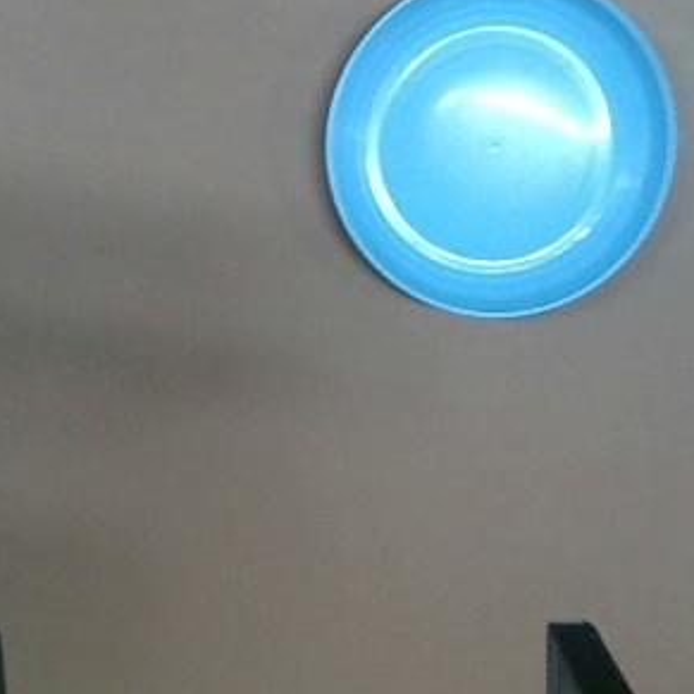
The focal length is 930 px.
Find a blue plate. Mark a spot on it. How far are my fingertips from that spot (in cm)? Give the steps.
Where the fingertips would meet: at (278, 637), depth ≈ 16.4 cm
Blue plate: at (502, 118), depth ≈ 54.2 cm
Forward = object depth − fingertip depth = 54.2 − 16.4 = 37.8 cm
Right of the fingertips ≈ 10.6 cm
Down from the fingertips ≈ -16.8 cm
Distance = √(forward² + right² + down²) = √(37.8² + 10.6² + (-16.8)²) = 42.7 cm
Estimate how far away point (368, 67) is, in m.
0.528
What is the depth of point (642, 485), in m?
0.584
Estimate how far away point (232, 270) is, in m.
0.568
